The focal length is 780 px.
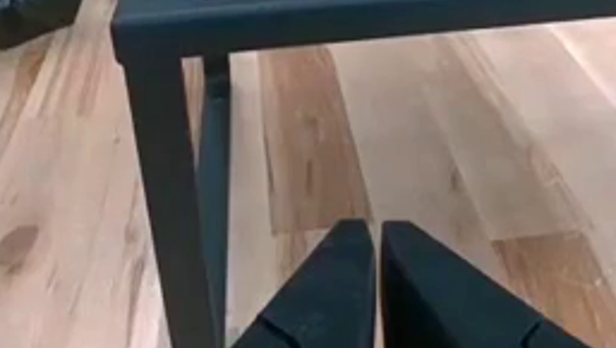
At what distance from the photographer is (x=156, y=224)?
0.232 metres

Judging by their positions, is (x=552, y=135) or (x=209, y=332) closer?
(x=209, y=332)

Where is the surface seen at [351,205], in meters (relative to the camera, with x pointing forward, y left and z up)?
(0.349, -0.019, -0.013)

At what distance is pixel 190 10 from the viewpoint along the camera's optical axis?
7.62 inches

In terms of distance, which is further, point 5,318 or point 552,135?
point 552,135

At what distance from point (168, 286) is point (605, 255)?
17.4 cm

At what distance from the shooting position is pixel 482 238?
1.067 feet

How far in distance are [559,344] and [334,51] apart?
1.340 ft

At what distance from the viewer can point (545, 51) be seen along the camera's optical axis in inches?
17.73

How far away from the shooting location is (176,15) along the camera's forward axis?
192 mm

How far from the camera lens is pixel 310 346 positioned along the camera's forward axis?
70mm

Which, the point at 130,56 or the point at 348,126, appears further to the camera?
the point at 348,126

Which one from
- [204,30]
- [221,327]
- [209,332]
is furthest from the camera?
[221,327]

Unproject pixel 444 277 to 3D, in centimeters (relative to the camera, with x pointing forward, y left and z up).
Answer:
(8.6, -1.5, -1.1)

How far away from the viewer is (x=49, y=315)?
0.306 meters

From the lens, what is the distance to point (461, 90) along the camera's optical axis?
1.392ft

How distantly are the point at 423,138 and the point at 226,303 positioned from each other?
0.453 ft

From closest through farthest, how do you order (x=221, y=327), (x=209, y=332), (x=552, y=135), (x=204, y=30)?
(x=204, y=30) < (x=209, y=332) < (x=221, y=327) < (x=552, y=135)

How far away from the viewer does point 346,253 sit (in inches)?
3.70

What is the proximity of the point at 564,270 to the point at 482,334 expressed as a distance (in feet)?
0.821

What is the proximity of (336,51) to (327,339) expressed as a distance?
0.407 meters

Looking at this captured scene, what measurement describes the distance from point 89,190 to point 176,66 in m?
0.188

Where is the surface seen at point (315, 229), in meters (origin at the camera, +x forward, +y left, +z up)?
(0.339, -0.003, -0.023)
